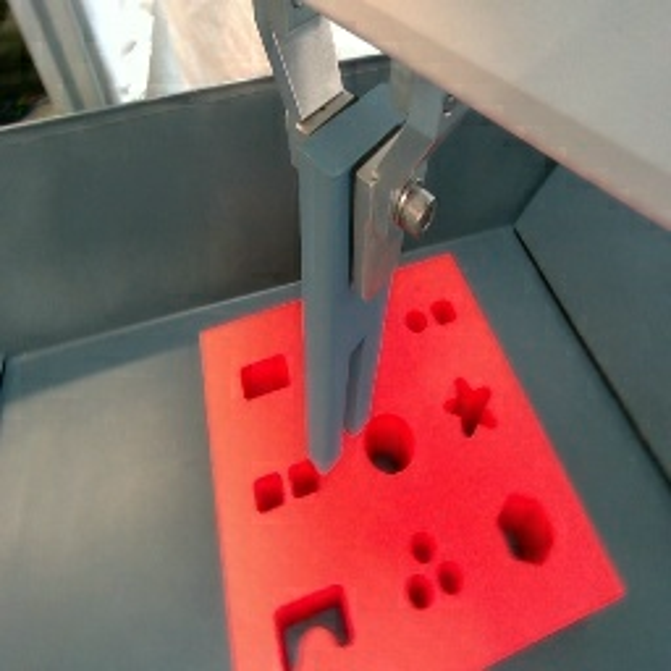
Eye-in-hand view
Camera-to-point x=549, y=161 range? In inches, please.
16.7in
Which is further into the scene, point x=494, y=302 or point x=140, y=501?
point x=494, y=302
Give me the depth of point x=640, y=580. In inches, please.
11.5in
I need to know: is point x=504, y=263 over 9in from the camera?
yes
Distance between point x=376, y=216 and point x=504, y=263 please
In inches, please.
14.4in
